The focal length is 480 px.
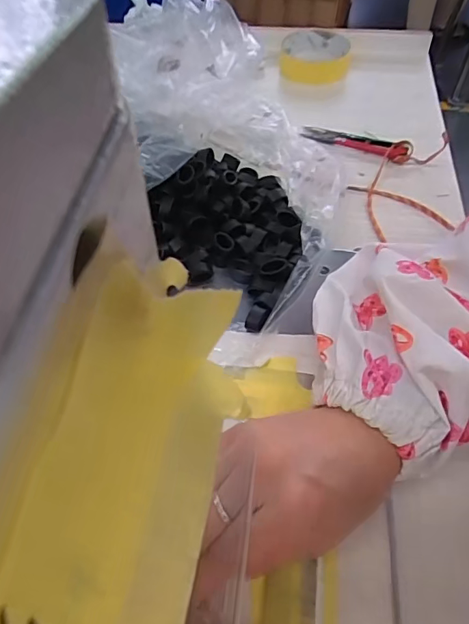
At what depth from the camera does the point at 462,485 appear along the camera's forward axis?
0.889 feet

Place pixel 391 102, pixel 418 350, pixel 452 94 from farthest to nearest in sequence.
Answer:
pixel 452 94, pixel 391 102, pixel 418 350

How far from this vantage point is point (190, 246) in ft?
1.211

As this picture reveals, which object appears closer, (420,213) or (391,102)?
(420,213)

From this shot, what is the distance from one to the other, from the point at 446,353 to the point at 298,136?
31.7cm

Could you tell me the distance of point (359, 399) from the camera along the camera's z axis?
0.793 ft

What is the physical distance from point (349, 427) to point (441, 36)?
2.787 metres

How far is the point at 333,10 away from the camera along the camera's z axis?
97.12 inches

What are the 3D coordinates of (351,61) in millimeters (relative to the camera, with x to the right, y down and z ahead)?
(138, -294, 559)

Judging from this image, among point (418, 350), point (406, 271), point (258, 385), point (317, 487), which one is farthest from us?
point (258, 385)

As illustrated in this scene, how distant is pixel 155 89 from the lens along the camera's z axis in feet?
1.199

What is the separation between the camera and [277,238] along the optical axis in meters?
0.374

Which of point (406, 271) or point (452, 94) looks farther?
point (452, 94)

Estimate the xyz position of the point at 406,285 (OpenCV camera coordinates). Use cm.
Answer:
(9.6, -1.5, 26.6)

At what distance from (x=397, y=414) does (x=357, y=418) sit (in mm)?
20

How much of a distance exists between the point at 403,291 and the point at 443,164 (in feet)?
0.774

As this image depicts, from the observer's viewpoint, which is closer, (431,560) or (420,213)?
(431,560)

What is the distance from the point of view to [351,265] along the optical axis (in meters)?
0.332

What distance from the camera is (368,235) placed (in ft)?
1.298

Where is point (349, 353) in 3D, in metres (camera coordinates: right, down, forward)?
(0.062, 0.023, 0.256)

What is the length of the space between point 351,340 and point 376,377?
2.7 centimetres

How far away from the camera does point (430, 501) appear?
266 millimetres

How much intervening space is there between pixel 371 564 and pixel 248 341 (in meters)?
0.149
